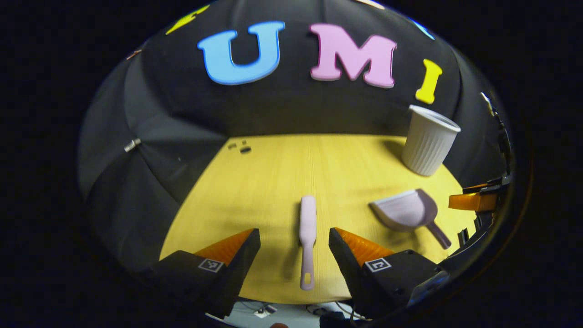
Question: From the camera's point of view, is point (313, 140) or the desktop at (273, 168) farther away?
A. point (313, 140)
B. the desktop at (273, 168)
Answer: A

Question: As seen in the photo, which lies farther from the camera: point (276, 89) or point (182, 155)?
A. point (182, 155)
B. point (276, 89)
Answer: A

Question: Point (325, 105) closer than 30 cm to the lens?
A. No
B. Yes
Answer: A

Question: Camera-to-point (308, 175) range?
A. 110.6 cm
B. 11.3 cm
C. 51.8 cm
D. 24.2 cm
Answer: C

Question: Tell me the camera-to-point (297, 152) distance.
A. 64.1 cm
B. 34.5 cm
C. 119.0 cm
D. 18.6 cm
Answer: A

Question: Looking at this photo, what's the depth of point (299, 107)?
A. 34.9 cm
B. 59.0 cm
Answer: B

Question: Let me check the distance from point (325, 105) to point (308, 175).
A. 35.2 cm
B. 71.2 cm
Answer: A

